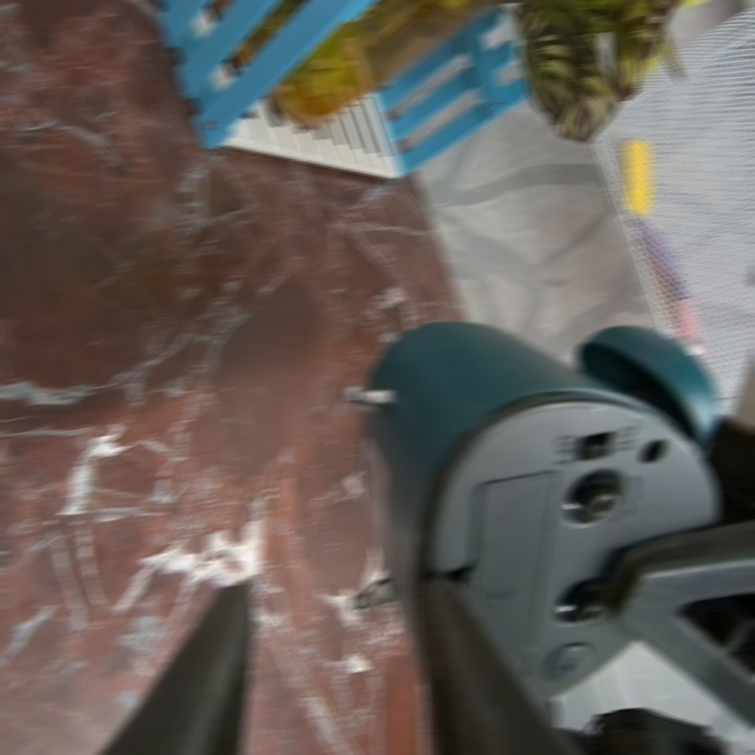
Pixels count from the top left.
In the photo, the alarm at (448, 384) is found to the right of the gripper.
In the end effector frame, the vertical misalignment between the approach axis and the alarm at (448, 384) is 35 millimeters up.
